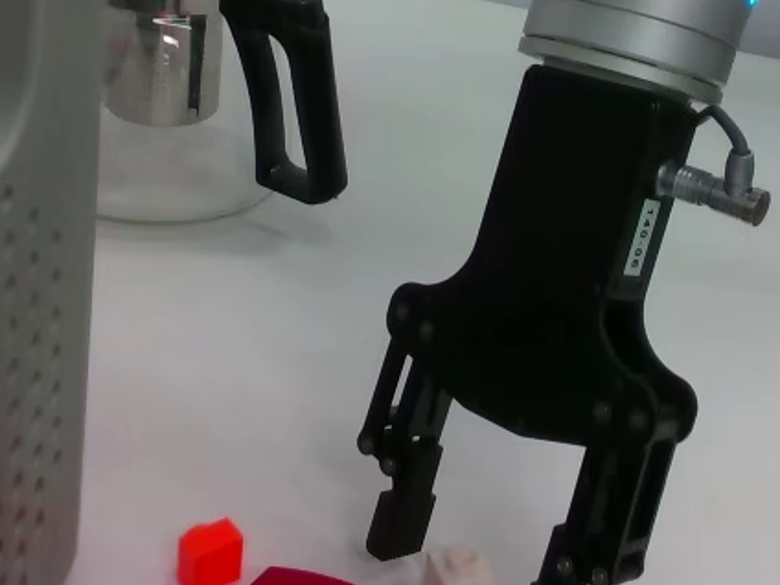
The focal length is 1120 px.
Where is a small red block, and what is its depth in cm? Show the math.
Pixel: (210, 547)
Edges: (179, 555), (241, 555)
Apparent size = 241 − 179 = 62 px
Actual size ≈ 1.7 cm
Distance from the camera = focal length × actual size / apparent size = 1120 × 1.7 / 62 = 30.7 cm
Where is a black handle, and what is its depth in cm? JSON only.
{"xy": [263, 4], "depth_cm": 46.1}
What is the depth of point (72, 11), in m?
0.225
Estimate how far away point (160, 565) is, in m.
0.326
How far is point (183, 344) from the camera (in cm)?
42.3
